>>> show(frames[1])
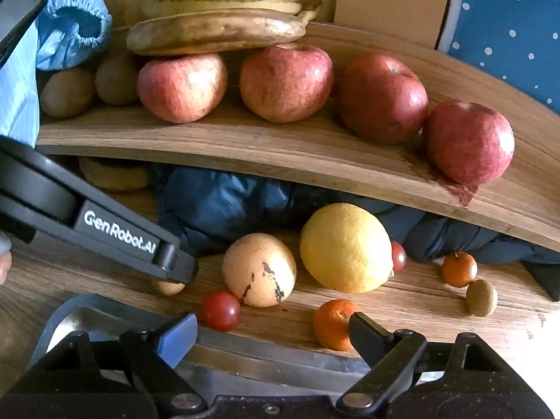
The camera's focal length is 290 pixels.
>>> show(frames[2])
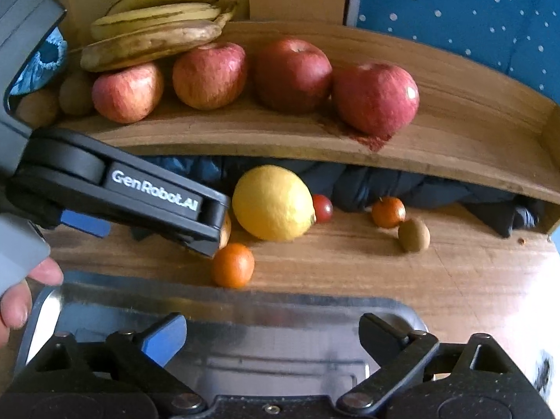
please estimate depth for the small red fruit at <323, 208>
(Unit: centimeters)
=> 23.4 cm
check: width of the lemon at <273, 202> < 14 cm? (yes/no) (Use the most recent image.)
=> Yes
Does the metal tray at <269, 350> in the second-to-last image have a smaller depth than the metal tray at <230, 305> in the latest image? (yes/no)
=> Yes
